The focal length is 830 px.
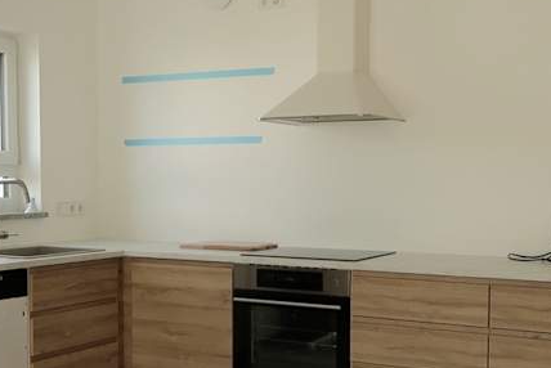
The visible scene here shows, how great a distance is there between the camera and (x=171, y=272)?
3949mm

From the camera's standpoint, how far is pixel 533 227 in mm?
3785

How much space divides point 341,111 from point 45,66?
177cm

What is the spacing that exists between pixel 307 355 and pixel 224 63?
172 centimetres

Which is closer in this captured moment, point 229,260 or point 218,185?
point 229,260

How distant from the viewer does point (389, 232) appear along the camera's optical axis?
4.10 meters

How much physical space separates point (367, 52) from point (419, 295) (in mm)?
1347

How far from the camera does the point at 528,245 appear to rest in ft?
12.4

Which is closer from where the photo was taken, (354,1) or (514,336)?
(514,336)

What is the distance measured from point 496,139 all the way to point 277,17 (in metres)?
1.31

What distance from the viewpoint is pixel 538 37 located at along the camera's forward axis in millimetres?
3772

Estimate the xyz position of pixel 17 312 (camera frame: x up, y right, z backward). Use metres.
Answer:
(-0.54, -1.10, -3.48)

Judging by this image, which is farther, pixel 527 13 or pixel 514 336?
pixel 527 13

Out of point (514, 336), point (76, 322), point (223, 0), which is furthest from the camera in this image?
point (223, 0)

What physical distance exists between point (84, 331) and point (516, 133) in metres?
2.18

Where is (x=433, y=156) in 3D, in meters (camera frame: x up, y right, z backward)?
(0.13, 0.75, -4.00)

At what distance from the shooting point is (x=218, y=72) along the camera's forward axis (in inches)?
179

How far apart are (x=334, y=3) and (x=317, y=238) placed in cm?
117

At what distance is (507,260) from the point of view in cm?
368

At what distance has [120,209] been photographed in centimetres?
490

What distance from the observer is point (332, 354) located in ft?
11.7

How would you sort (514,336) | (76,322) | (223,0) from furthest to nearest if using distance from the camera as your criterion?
(223,0) > (76,322) > (514,336)

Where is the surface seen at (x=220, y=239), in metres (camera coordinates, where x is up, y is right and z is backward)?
(-0.31, -0.30, -4.53)
